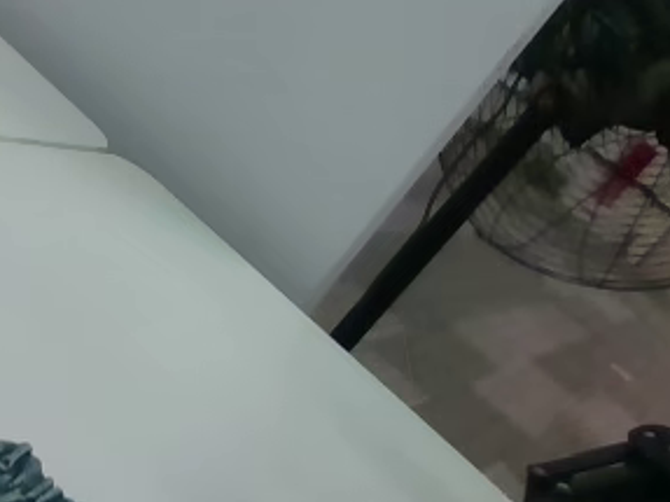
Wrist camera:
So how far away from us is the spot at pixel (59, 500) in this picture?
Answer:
36.9 centimetres.
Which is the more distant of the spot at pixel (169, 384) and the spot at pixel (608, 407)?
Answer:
The spot at pixel (608, 407).
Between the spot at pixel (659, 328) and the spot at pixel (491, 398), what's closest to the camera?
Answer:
The spot at pixel (491, 398).
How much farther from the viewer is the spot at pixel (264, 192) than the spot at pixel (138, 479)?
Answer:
39.0 centimetres.
